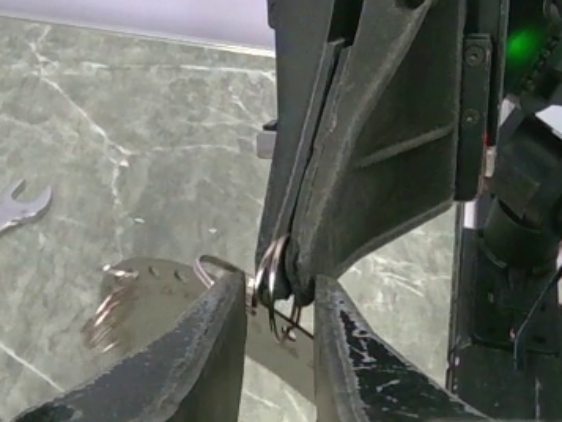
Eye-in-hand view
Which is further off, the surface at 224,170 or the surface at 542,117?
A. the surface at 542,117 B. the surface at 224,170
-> B. the surface at 224,170
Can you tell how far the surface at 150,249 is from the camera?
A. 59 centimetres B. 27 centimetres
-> A. 59 centimetres
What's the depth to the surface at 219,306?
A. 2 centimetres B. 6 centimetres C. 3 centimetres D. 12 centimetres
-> D. 12 centimetres
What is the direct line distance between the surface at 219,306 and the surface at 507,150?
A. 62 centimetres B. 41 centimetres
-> B. 41 centimetres
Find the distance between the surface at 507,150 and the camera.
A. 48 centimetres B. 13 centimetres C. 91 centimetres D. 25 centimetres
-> A. 48 centimetres
